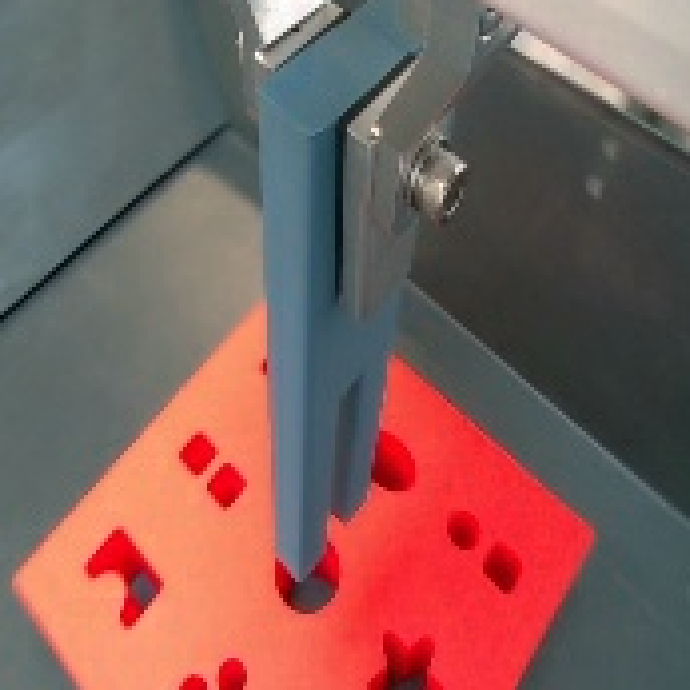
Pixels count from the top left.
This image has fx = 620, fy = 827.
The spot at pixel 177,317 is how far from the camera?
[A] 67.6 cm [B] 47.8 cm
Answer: B
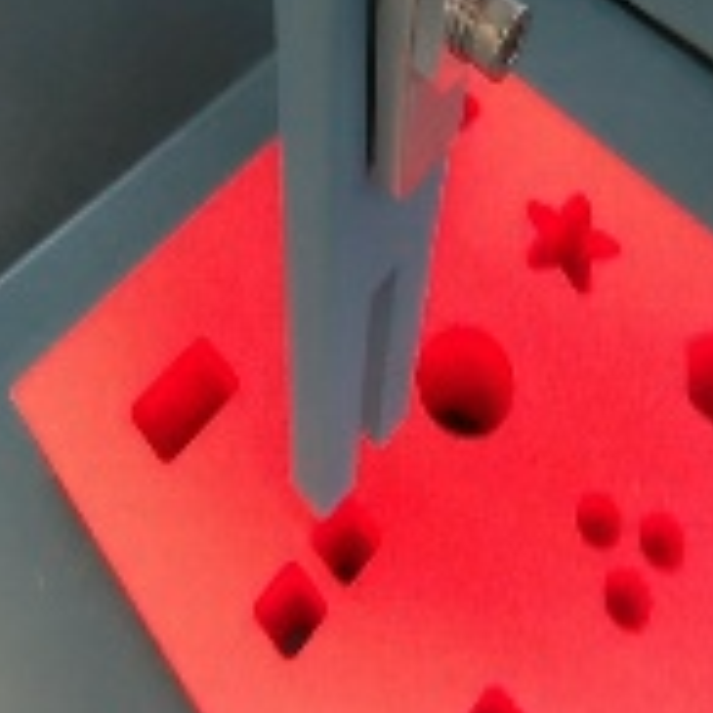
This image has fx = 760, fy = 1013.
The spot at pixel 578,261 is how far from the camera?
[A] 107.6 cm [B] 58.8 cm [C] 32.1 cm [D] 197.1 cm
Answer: C
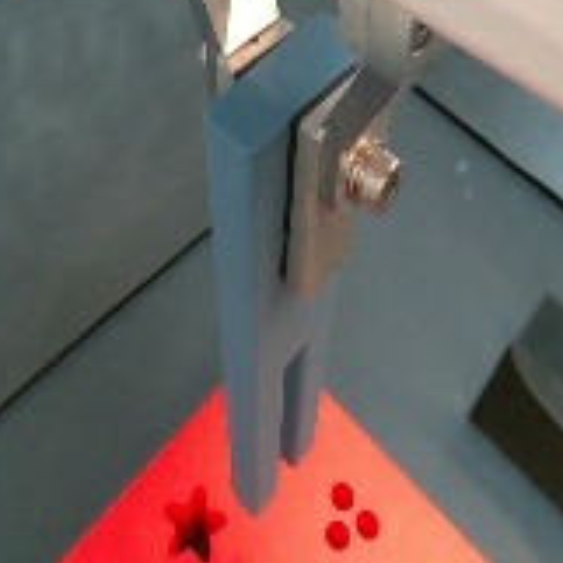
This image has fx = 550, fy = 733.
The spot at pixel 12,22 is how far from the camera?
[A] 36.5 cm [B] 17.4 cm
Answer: A
